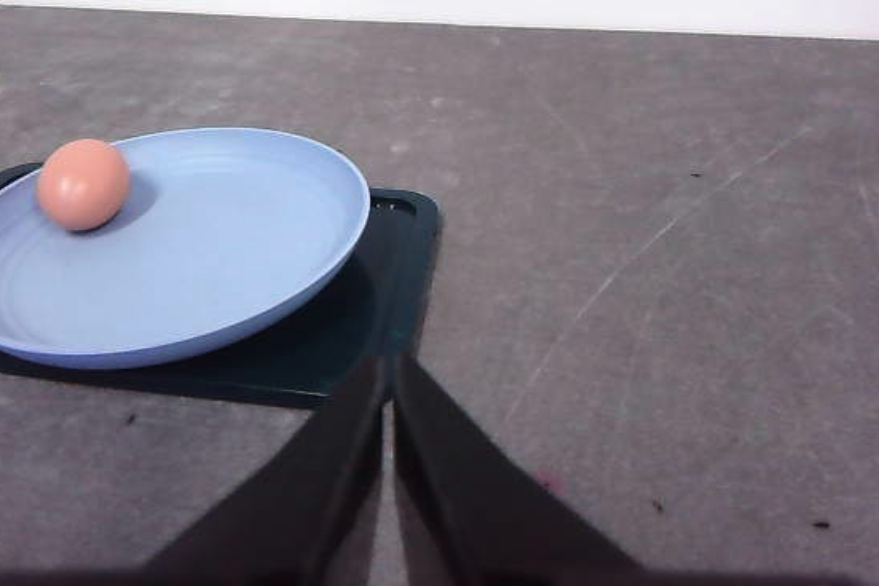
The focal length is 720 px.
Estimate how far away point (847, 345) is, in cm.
31.5
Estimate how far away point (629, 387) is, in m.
0.295
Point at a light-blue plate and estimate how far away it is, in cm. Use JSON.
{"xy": [238, 219], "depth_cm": 38.9}
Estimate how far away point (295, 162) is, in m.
0.413
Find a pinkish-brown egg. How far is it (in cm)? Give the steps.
Position in the image: (82, 187)
Endpoints: (62, 226), (103, 143)
Span in pixels = √((103 − 62)² + (226 − 143)²) = 93 px
True span ≈ 4.8 cm
Depth = focal length × true span / span in pixels = 720 × 4.8 / 93 = 37.2 cm
